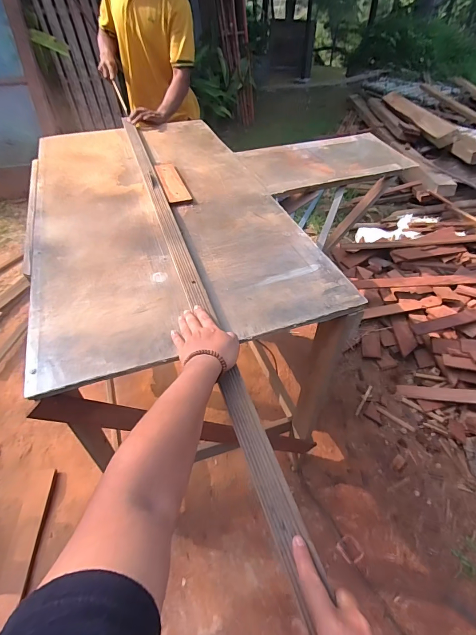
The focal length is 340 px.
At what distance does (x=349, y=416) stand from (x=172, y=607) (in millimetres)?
959

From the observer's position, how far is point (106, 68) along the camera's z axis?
1771 millimetres

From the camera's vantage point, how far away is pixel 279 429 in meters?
1.23

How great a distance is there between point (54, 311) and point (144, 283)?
18.7cm

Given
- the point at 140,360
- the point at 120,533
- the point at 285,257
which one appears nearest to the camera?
the point at 120,533

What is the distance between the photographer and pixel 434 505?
1294 mm

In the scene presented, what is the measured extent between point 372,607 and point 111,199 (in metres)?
1.54

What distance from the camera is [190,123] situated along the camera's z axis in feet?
5.06

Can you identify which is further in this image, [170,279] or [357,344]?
[357,344]

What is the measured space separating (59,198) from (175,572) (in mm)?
1261

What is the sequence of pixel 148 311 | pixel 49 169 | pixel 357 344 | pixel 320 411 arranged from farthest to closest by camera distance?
pixel 357 344, pixel 320 411, pixel 49 169, pixel 148 311

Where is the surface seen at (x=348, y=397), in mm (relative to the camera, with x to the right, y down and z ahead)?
(516, 375, 1587)

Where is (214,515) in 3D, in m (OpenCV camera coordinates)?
(-0.085, 0.725, 1.244)

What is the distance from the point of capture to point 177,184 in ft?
3.46

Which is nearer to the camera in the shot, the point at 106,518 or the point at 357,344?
the point at 106,518

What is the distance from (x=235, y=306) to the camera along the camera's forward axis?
27.15 inches

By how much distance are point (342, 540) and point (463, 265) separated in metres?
1.70

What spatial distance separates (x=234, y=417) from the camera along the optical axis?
1.650 ft

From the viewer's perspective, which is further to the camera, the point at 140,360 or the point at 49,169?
the point at 49,169

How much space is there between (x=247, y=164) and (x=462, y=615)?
64.38 inches

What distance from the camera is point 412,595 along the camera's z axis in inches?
43.14

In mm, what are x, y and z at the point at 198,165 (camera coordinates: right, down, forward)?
(-141, -538, 1202)

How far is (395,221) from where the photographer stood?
99.46 inches
